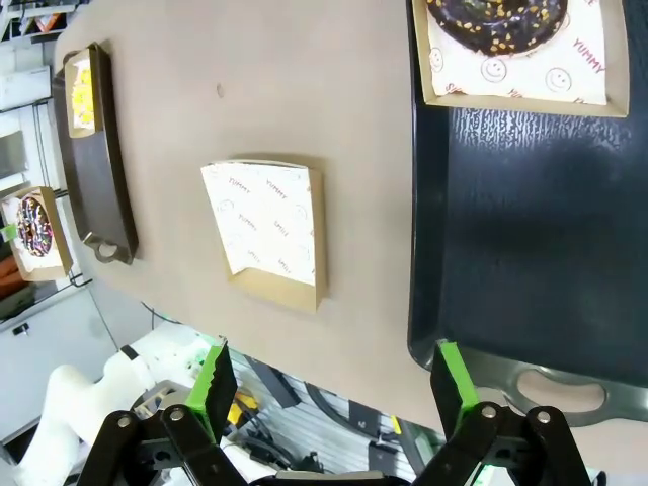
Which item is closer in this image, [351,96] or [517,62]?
[517,62]

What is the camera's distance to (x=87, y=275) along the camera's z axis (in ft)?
11.183

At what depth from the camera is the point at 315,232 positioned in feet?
1.080

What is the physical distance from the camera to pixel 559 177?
0.698 ft

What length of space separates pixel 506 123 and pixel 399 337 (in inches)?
8.67

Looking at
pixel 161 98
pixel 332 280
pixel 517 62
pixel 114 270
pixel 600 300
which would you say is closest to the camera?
pixel 517 62

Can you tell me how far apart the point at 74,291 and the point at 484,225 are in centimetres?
425.4

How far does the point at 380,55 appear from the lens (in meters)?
0.256

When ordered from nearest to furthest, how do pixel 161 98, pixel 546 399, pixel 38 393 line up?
pixel 546 399 < pixel 161 98 < pixel 38 393

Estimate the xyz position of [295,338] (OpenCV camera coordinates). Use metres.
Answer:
(-0.036, 0.106, 0.435)

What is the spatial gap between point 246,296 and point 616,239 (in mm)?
404

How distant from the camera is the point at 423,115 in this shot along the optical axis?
0.769ft

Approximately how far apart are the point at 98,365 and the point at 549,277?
15.399ft

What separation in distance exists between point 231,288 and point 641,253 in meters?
0.448

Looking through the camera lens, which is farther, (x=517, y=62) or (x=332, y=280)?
(x=332, y=280)

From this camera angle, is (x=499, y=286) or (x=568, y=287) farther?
(x=499, y=286)

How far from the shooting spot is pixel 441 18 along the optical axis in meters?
0.189

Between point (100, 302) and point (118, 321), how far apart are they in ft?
1.286

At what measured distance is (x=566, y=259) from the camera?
22.8 centimetres

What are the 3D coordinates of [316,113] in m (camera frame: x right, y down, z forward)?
(-0.008, -0.120, 0.306)

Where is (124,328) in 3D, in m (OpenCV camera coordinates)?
(-2.089, 0.806, 3.362)

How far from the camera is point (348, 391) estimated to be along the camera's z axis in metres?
0.418

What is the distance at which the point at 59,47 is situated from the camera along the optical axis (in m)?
0.562
